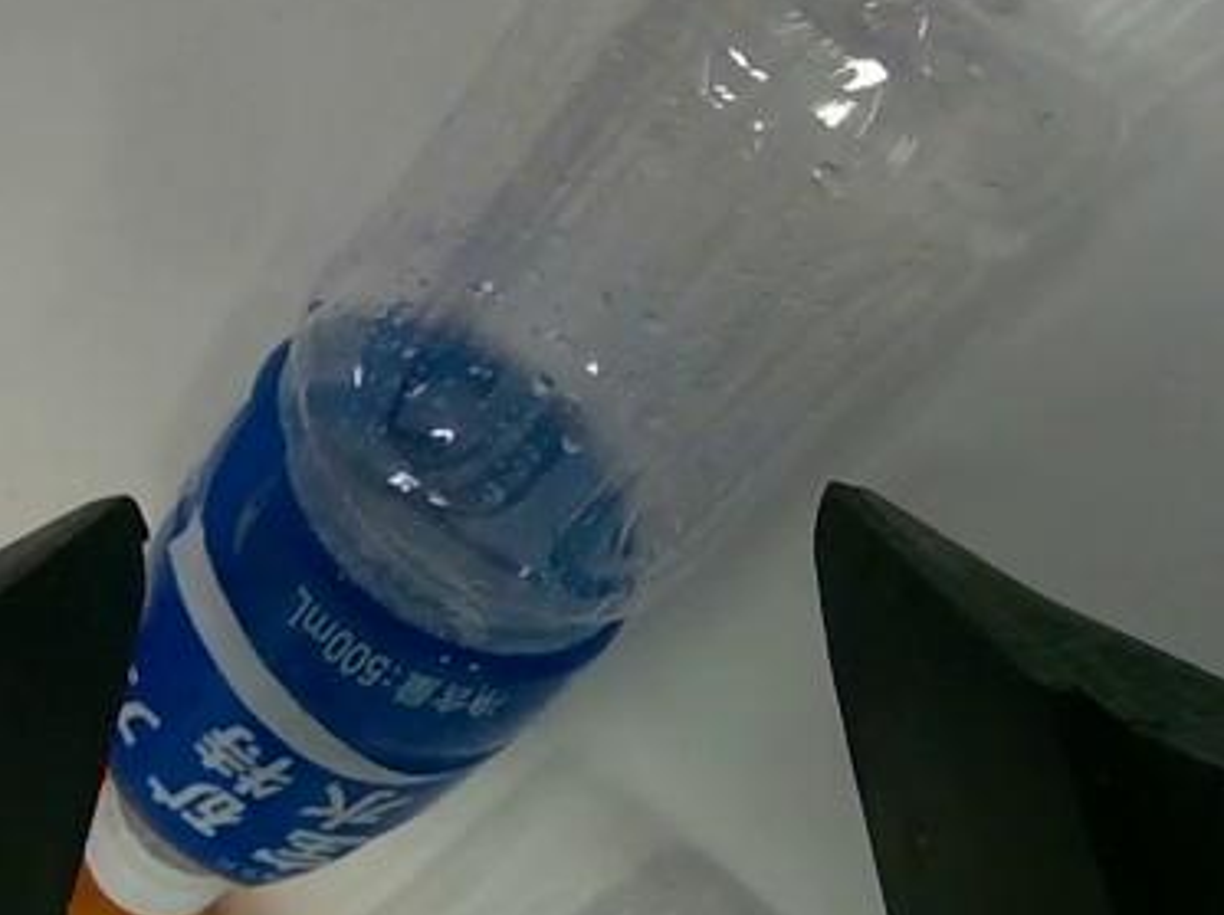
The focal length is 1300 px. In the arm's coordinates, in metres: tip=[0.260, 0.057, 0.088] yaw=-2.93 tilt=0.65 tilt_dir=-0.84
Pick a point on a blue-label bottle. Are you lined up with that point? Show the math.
Blue-label bottle: at (782, 116)
Spot straight below the gripper: (637, 354)
Gap right in the image ≈ 0.021 m
Gap up in the image ≈ 0.039 m
Image right, in the arm's axes = (cos(yaw), sin(yaw)) = (cos(-2.93), sin(-2.93)) = (-0.978, -0.210)
Image up, in the arm's axes = (-sin(yaw), cos(yaw)) = (0.210, -0.978)
Move = gap right × image right + gap up × image up = 0.021 × (-0.978, -0.210) + 0.039 × (0.210, -0.978) = (-0.012, -0.043) m
New position = tip + move = (0.260, 0.057) + (-0.012, -0.043) = (0.248, 0.014) m
Distance to move = √((-0.012)² + (-0.043)²) = 0.045 m
Lined up (within 0.02 m)? 0.045 ≥ 0.02, so no
